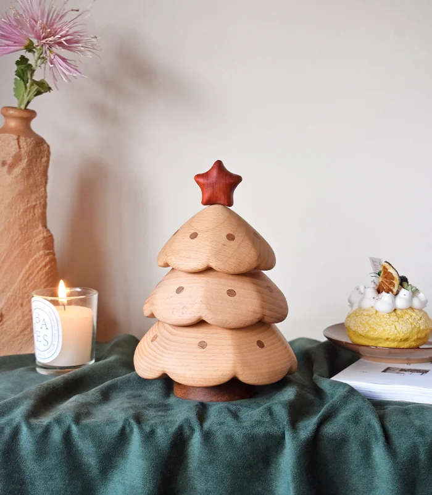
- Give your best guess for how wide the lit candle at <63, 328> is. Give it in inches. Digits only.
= 2.3
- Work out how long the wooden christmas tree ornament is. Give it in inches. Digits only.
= 8.1
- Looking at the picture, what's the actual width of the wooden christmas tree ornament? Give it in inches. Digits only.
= 4.8
